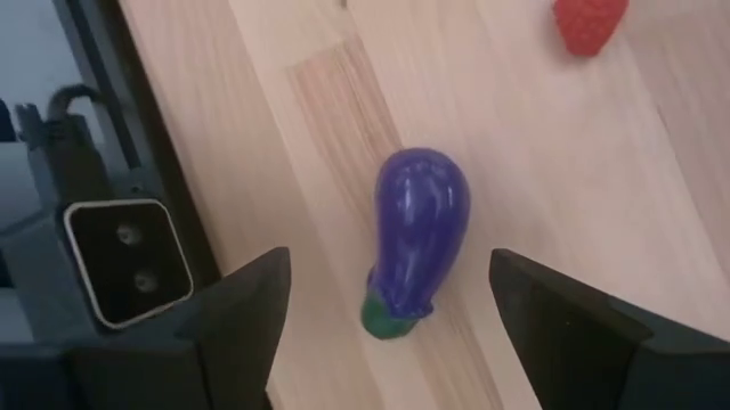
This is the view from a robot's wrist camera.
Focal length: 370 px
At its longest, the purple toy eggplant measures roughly 69 mm.
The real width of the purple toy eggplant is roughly 28 mm.
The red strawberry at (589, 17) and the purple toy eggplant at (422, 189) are 84 mm apart.
